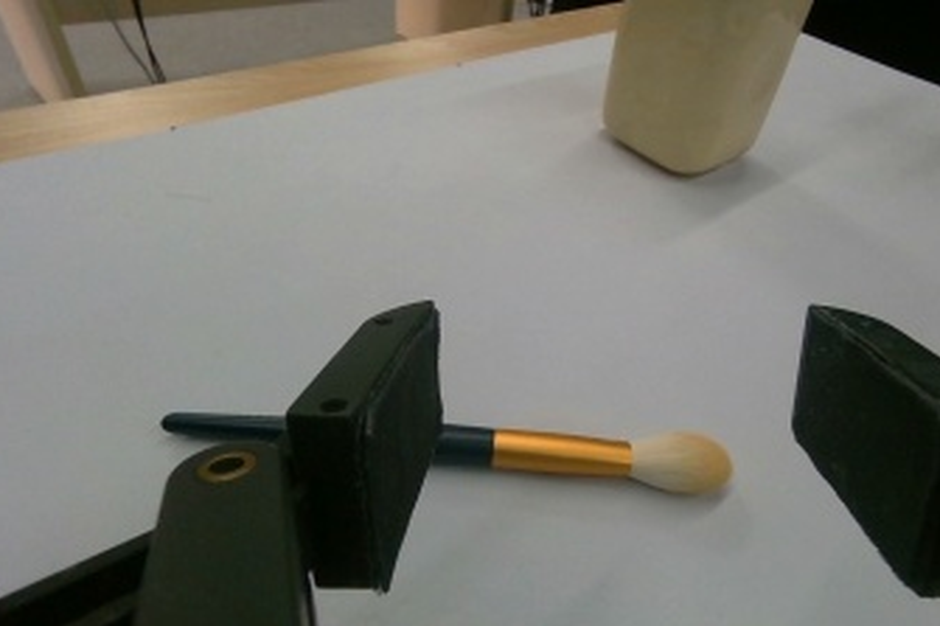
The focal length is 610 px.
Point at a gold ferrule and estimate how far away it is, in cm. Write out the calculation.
Pixel: (540, 453)
Endpoints: (496, 448), (630, 459)
Size in pixels = sqrt((630 - 496)**2 + (459 - 448)**2) = 134 px
Physical size ~ 4.4 cm
Distance from the camera = focal length * physical size / size in pixels = 610 * 4.4 / 134 = 20.0 cm
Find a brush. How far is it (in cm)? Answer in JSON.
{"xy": [674, 461], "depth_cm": 20.0}
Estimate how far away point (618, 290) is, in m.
0.28
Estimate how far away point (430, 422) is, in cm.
9.9
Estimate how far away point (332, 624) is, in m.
0.16
